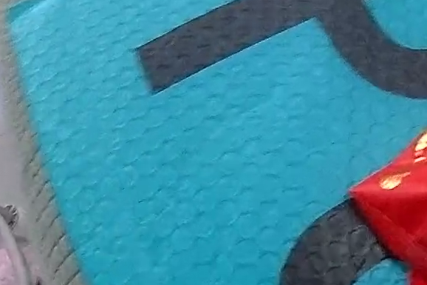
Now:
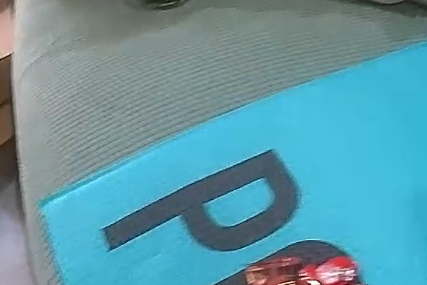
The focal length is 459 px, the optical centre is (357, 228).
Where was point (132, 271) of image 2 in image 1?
[206, 139]
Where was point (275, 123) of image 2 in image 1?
out of view
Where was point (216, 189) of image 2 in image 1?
out of view
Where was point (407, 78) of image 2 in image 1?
out of view
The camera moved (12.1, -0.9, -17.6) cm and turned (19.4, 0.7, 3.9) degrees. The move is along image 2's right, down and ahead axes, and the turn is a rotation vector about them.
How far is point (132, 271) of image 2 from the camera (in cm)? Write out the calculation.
In image 1: (206, 139)
Lens distortion: too large to triangulate
Estimated depth: about 32.7 cm
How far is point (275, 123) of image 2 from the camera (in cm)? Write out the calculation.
In image 1: out of view, so can't triangulate
Estimated depth: about 41.9 cm
